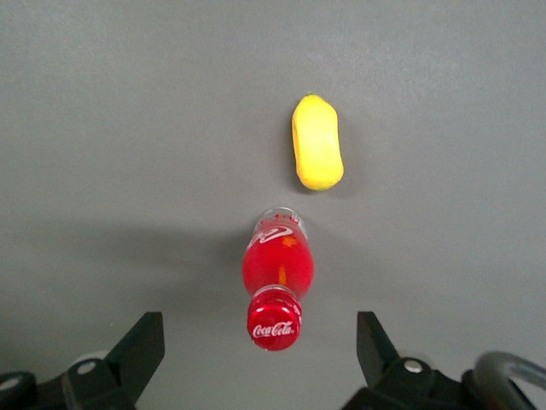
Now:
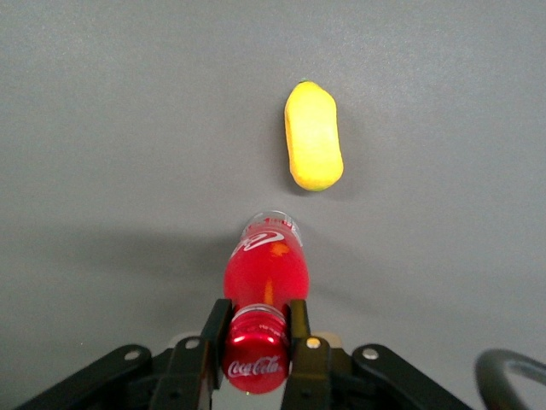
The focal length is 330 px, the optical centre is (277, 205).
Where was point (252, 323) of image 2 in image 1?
[270, 297]
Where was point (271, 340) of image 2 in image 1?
[286, 310]
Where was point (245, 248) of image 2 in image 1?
[260, 240]
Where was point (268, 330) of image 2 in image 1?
[283, 302]
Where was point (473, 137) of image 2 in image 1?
[459, 142]
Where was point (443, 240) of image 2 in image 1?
[432, 234]
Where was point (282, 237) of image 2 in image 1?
[291, 231]
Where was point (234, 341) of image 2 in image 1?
[256, 311]
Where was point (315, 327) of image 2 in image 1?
[318, 311]
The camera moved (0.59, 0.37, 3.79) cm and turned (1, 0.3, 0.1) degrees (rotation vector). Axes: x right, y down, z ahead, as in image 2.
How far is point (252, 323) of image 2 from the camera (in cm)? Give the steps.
In image 1: (270, 297)
Lens distortion: small
Corrected for the turn = (270, 297) rotated by (-1, -0.3, -0.1) degrees = (268, 303)
Shift in y = 303 − 323 = -20 px
Pixels from centre = 303 − 205 = 98 px
Depth = (focal length × move down − pixels from centre × move ahead) ÷ shift = (330 × 0.37 − 98 × 3.79) ÷ (-20) = (122.1 − 371.42) ÷ (-20) = -249.32 ÷ (-20) = 12.5 cm
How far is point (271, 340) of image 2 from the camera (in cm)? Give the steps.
In image 1: (286, 310)
Lens distortion: small
Corrected for the turn = (286, 310) rotated by (-1, -0.3, -0.1) degrees = (285, 316)
Shift in y = 316 − 340 = -24 px
Pixels from centre = 316 − 205 = 111 px
Depth = (focal length × move down − pixels from centre × move ahead) ÷ shift = (330 × 0.37 − 111 × 3.79) ÷ (-24) = (122.1 − 420.69) ÷ (-24) = -298.59 ÷ (-24) = 12.4 cm
